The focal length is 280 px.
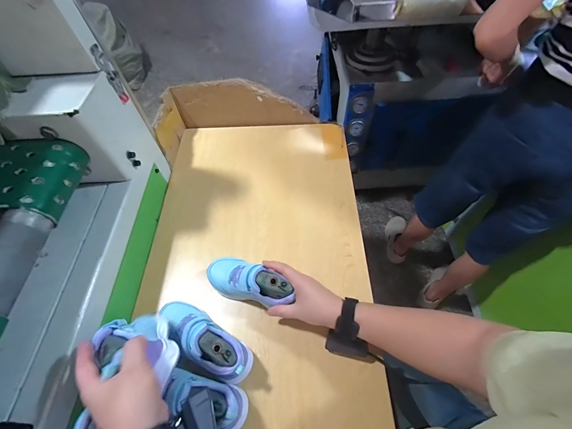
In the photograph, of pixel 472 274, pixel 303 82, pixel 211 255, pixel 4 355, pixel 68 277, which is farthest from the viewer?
pixel 303 82

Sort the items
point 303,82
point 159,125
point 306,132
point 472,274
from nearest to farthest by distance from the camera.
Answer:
point 159,125, point 306,132, point 472,274, point 303,82

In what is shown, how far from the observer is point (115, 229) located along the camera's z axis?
0.517 meters

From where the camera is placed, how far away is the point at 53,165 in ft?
1.463

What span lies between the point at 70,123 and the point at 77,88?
0.063 meters

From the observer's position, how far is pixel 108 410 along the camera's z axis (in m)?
0.282

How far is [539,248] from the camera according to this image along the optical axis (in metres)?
0.835

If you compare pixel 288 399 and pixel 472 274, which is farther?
pixel 472 274

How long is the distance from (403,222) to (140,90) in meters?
2.238

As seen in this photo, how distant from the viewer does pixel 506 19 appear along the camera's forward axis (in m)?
0.500

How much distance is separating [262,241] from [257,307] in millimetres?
147

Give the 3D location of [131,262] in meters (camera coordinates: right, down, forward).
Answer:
(-0.306, 0.095, 0.555)

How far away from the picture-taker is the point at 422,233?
106.3 cm

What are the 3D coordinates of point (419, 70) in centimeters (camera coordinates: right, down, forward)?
(49.8, -53.8, 104.7)

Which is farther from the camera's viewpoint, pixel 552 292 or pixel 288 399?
pixel 552 292

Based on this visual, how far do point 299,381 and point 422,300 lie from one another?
940 millimetres

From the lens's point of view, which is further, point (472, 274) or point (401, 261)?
point (401, 261)

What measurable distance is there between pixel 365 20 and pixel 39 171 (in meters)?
0.750

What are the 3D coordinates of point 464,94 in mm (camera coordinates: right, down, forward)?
(606, -410, 952)

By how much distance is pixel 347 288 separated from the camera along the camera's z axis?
552mm

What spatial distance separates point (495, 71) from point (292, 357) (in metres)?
0.855

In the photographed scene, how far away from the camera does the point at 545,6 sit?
765mm

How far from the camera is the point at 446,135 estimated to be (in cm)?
114.1
